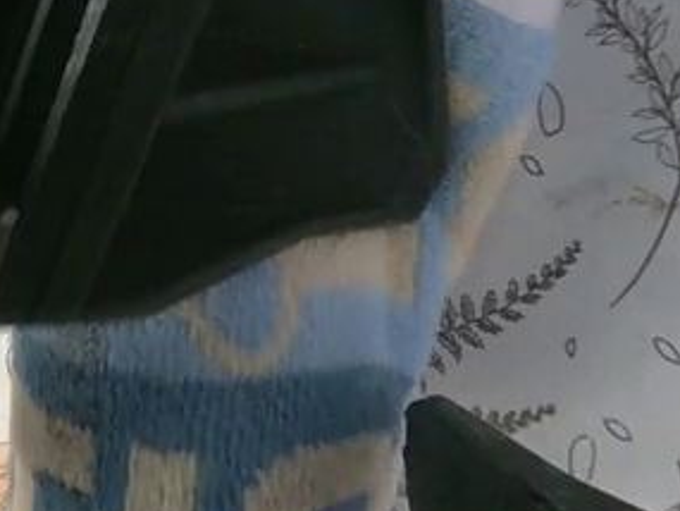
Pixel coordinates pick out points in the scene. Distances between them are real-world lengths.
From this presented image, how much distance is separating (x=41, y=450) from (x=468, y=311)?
0.08m

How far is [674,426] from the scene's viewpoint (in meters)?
0.18

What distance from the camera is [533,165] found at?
176 mm

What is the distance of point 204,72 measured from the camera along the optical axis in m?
0.10

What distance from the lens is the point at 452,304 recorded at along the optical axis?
182mm

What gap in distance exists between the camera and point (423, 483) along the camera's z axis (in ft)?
0.47

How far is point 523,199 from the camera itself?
17.7cm

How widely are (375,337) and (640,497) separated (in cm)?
7.0

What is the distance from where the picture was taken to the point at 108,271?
9.8 centimetres

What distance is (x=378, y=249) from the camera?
138mm

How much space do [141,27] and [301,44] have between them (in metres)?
0.04

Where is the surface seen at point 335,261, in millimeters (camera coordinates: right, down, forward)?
(-1, 1, 132)

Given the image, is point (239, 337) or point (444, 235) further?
point (444, 235)

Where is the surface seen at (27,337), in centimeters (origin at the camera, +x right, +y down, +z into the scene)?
(-4.0, 1.0, 12.7)

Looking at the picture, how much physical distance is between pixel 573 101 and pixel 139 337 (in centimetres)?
8.6

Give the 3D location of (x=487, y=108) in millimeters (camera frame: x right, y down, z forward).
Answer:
(20, -20, 150)

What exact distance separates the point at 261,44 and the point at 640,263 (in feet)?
0.29

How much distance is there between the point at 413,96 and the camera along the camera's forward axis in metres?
0.13

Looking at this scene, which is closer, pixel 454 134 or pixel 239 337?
pixel 239 337

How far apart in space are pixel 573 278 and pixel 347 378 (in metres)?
0.06
